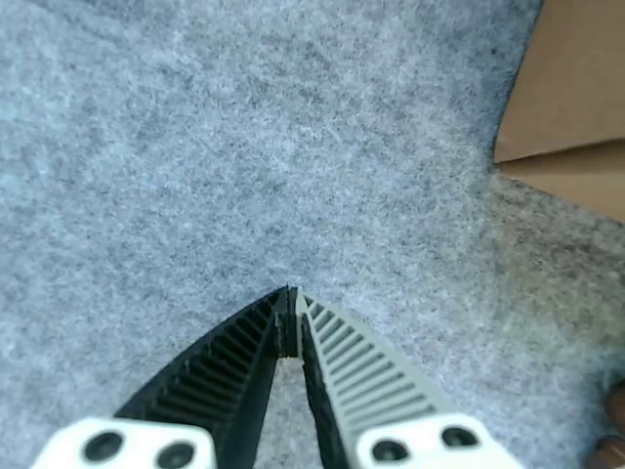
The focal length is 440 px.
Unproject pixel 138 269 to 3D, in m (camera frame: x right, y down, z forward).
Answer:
(-0.046, 0.009, 0.117)

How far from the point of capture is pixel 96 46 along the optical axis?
114 millimetres

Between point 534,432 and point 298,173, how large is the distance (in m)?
0.104

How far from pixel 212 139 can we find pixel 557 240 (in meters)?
0.102

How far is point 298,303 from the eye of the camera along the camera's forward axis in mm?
113

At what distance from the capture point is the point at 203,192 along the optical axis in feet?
0.384

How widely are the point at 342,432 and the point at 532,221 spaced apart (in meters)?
0.086

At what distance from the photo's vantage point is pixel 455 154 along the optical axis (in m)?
0.124

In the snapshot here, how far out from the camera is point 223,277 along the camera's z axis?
11.9 cm

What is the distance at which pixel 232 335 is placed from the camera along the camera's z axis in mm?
104

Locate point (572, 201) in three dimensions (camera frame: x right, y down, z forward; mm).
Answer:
(74, -9, 125)

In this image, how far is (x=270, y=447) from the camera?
0.126 meters

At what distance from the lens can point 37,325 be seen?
11.7 cm

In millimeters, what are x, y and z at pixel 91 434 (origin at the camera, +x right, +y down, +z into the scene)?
(-36, 33, 72)

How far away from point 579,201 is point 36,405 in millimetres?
158

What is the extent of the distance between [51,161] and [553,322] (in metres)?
0.145

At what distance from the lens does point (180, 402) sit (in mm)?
83

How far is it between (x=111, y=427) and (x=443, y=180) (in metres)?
0.099
